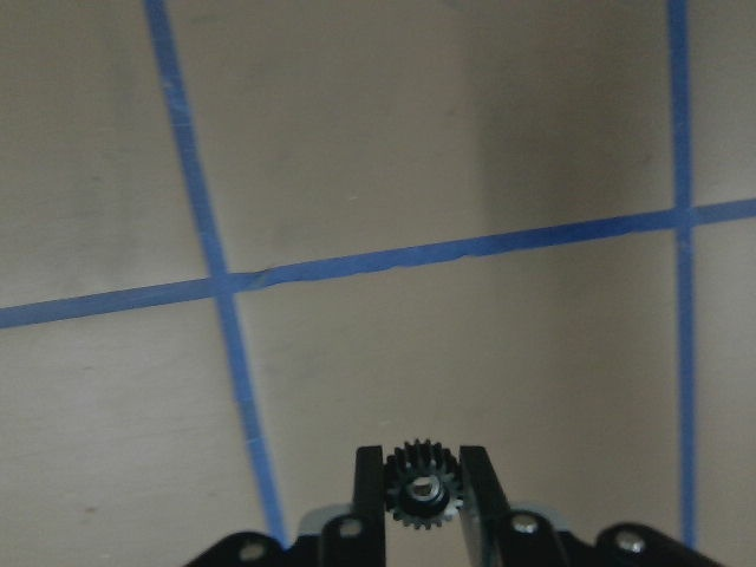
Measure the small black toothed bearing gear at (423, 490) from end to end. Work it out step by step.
Physical span ≈ 2.2 cm
Edge pixels: (420, 442), (426, 526)
Apparent span = √((426 - 420)² + (526 - 442)²) = 84 px
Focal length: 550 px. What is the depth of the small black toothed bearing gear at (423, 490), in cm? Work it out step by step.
Distance from the camera = focal length · physical span / apparent span = 550 · 2.2 / 84 = 14.4 cm
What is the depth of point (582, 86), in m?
0.26
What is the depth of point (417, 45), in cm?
25.2
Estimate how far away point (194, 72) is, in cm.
24.6
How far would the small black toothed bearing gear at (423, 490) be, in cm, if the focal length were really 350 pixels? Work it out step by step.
Distance from the camera = focal length · physical span / apparent span = 350 · 2.2 / 84 = 9.2 cm
